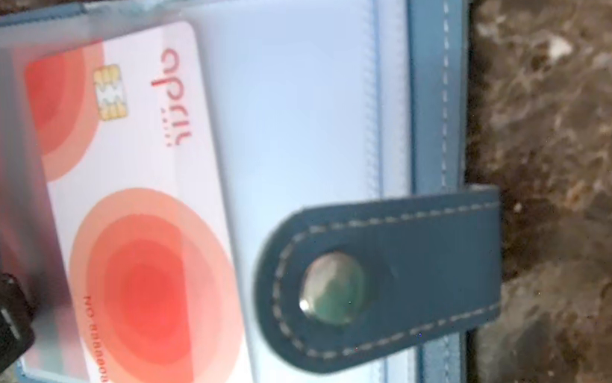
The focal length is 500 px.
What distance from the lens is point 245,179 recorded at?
4.73 inches

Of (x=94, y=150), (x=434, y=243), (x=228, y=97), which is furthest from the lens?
(x=94, y=150)

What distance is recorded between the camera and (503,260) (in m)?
0.094

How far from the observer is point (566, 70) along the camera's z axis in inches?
3.38

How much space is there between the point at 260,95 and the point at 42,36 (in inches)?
2.63

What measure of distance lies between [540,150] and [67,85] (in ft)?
0.386

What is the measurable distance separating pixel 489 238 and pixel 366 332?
0.090ft

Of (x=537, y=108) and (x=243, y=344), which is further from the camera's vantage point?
(x=243, y=344)

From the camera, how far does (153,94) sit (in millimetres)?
134

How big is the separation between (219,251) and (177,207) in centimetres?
1.5

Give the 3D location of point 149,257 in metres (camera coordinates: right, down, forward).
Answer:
(-0.036, 0.016, 0.139)

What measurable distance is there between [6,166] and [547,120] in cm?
14.9

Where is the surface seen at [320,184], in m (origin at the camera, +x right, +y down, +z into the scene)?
(0.004, -0.001, 0.109)

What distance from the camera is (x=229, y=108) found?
0.122m

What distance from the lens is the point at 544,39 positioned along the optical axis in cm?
8.8

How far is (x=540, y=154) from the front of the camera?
0.292 feet

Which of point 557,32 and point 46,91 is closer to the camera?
point 557,32

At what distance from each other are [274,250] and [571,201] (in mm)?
56

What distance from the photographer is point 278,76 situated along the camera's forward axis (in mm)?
114

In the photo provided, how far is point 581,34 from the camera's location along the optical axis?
84 millimetres

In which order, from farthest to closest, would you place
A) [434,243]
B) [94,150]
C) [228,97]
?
1. [94,150]
2. [228,97]
3. [434,243]

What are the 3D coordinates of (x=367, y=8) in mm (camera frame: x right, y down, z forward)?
(13, -32, 101)

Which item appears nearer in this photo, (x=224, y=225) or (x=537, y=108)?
(x=537, y=108)
